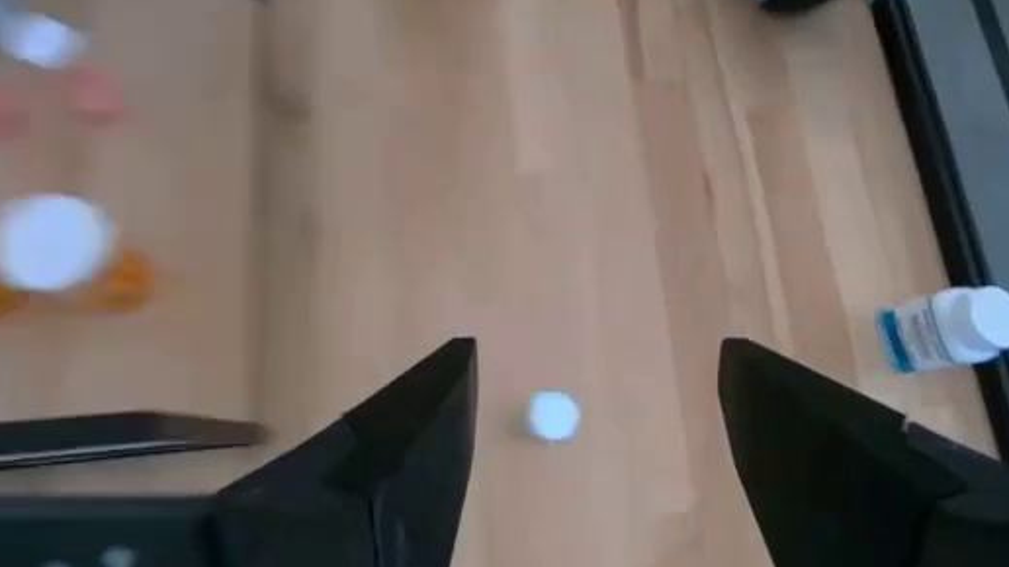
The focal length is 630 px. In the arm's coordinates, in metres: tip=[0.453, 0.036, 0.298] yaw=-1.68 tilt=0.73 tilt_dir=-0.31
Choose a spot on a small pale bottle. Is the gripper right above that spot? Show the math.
Small pale bottle: at (57, 253)
Spot straight below the gripper: (466, 460)
Error right in the picture: about -0.192 m
Error up in the picture: about 0.080 m
Picture right, in the arm's axes = (cos(yaw), sin(yaw)) = (cos(-1.68), sin(-1.68)) = (-0.109, -0.994)
Picture up, in the arm's axes = (-sin(yaw), cos(yaw)) = (0.994, -0.109)
Move = error right * picture right + error up * picture up = -0.192 * (-0.109, -0.994) + 0.080 * (0.994, -0.109) = (0.100, 0.182) m
Goal = tip + move = (0.453, 0.036) + (0.100, 0.182) = (0.553, 0.218) m
Length of the move = sqrt(0.100^2 + 0.182^2) = 0.208 m
Lined up (within 0.02 m)? 0.208 >= 0.02, so no
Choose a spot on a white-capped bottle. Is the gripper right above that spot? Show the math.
White-capped bottle: at (949, 329)
Spot straight below the gripper: (466, 460)
Error right in the picture: about 0.307 m
Error up in the picture: about 0.080 m
Picture right, in the arm's axes = (cos(yaw), sin(yaw)) = (cos(-1.68), sin(-1.68)) = (-0.109, -0.994)
Picture up, in the arm's axes = (-sin(yaw), cos(yaw)) = (0.994, -0.109)
Move = error right * picture right + error up * picture up = 0.307 * (-0.109, -0.994) + 0.080 * (0.994, -0.109) = (0.046, -0.314) m
Goal = tip + move = (0.453, 0.036) + (0.046, -0.314) = (0.499, -0.278) m
Length of the move = sqrt(0.046^2 + (-0.314)^2) = 0.317 m
Lined up (within 0.02 m)? 0.317 >= 0.02, so no
